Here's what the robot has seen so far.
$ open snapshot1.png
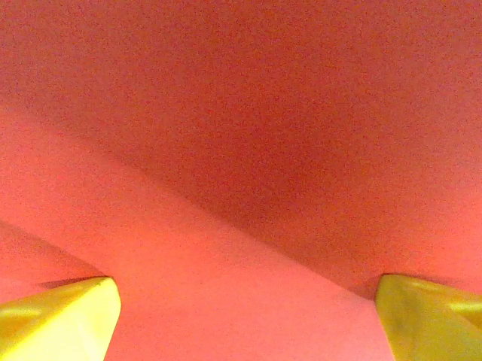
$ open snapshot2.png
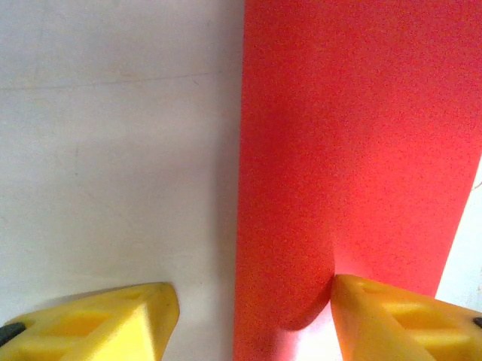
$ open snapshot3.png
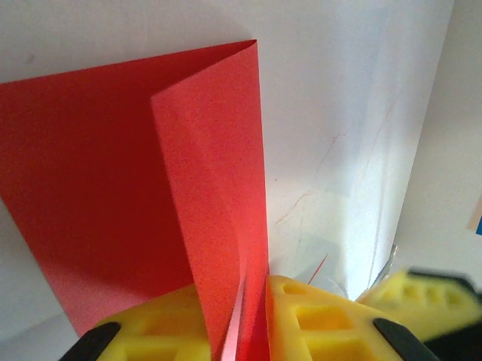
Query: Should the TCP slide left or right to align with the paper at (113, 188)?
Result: Left.
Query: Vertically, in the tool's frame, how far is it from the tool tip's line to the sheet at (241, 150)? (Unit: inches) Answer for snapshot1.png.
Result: 1.9 inches up.
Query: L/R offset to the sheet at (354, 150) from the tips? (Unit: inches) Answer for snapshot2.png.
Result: 1.2 inches right.
